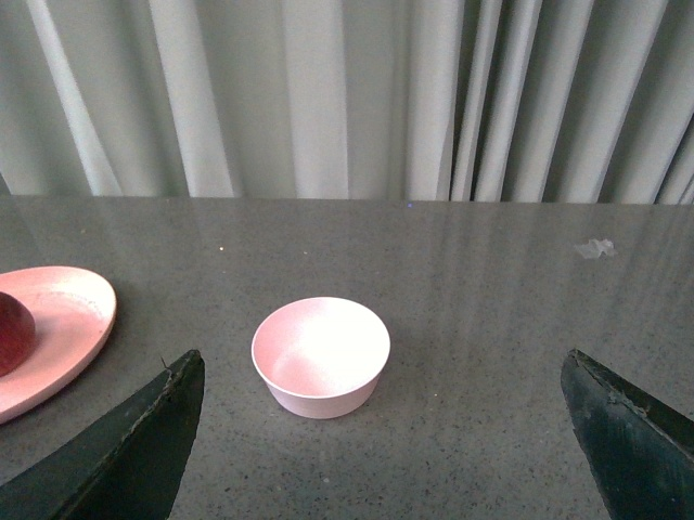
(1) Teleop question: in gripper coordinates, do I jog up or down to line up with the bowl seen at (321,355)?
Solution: Down
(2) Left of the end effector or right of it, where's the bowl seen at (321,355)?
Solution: Left
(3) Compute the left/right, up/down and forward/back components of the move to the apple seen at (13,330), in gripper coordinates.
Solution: Left 31.9 cm, down 18.2 cm, forward 23.6 cm
